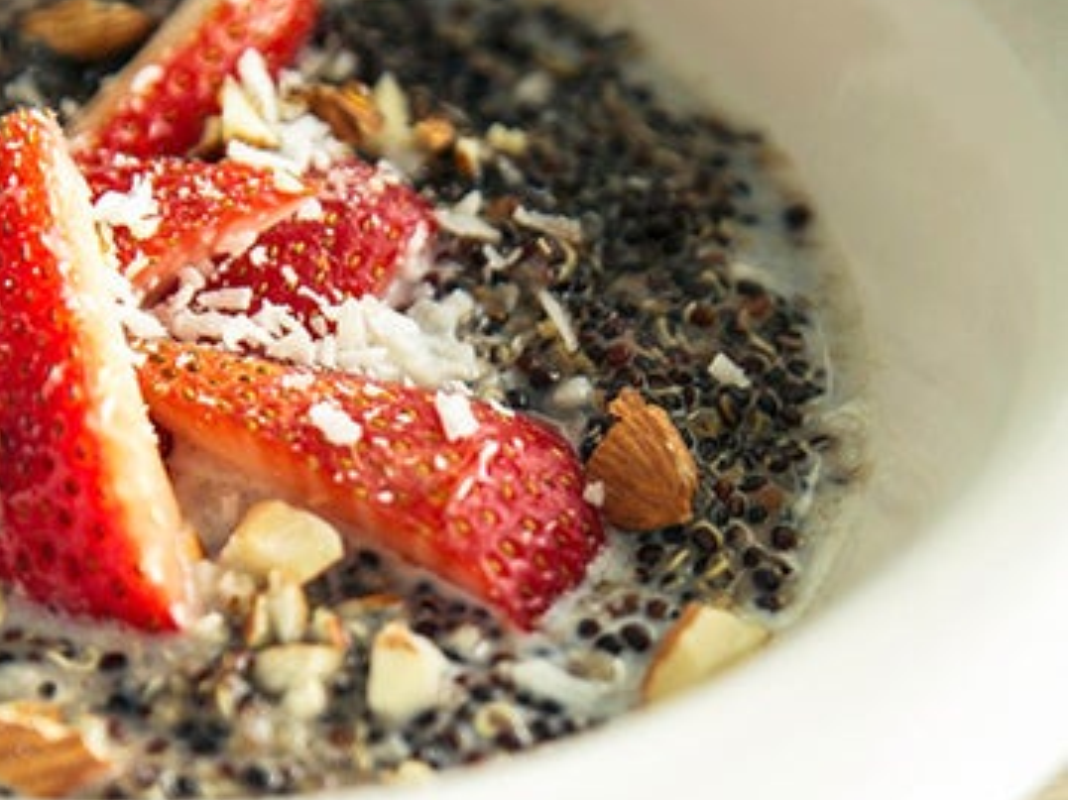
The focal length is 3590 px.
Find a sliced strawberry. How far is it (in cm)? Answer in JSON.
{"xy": [55, 402], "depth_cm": 26.7}
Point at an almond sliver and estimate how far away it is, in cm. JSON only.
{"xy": [700, 649], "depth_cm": 26.4}
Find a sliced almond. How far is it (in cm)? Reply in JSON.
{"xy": [25, 750], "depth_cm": 25.7}
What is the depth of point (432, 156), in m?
0.32
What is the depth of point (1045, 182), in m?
0.27
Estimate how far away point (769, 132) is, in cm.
32.0
